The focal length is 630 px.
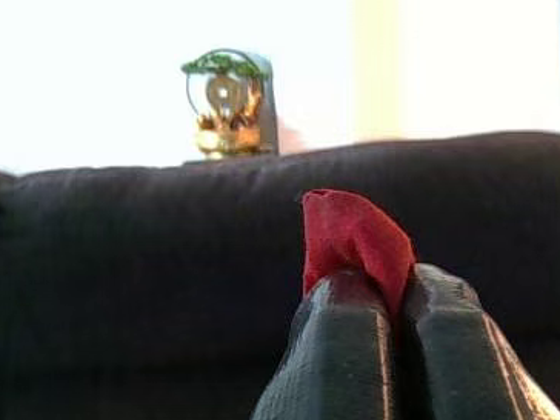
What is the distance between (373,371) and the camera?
0.063 m

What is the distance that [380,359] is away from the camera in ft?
0.214

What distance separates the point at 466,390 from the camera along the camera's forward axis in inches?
2.31

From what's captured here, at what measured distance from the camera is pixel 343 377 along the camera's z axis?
62 mm

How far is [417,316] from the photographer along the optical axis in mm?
71

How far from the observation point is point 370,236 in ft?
0.282

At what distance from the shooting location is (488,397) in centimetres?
5.8

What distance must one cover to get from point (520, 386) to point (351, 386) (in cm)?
1.7

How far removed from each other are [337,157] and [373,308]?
531mm

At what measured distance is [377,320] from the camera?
7.1 cm

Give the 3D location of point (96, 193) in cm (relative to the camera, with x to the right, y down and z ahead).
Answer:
(-16.8, -1.5, 59.7)

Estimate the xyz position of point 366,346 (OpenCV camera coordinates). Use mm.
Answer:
(9, 15, 66)

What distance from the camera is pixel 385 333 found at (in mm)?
70

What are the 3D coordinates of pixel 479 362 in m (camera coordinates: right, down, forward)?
(0.020, 0.016, 0.062)
